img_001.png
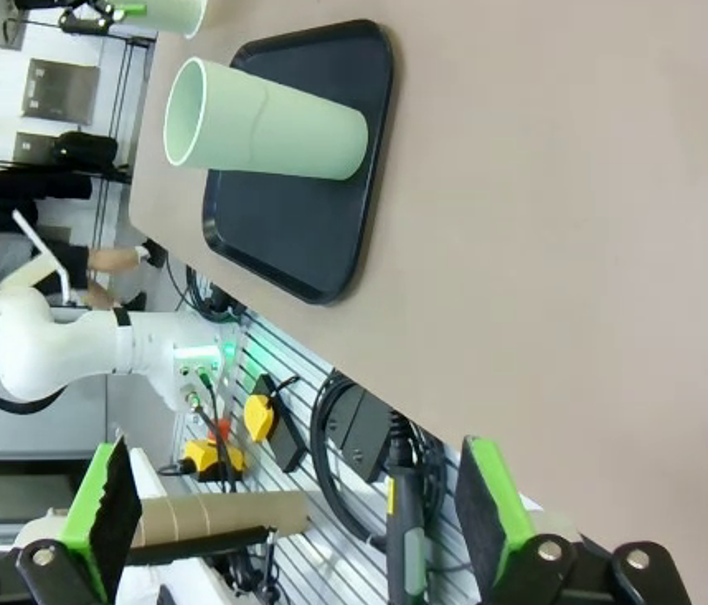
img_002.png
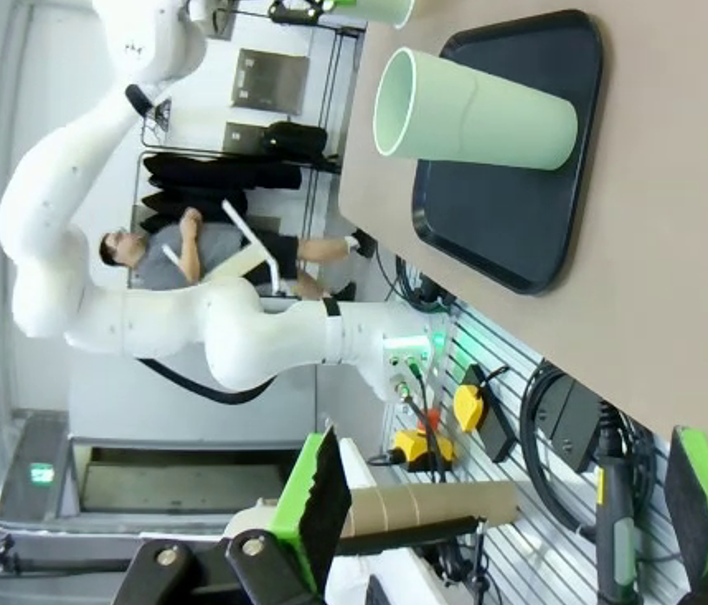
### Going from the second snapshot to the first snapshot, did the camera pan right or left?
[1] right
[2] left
1

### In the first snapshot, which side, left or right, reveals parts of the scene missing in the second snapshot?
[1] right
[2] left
1

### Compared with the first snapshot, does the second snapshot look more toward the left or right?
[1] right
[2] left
2

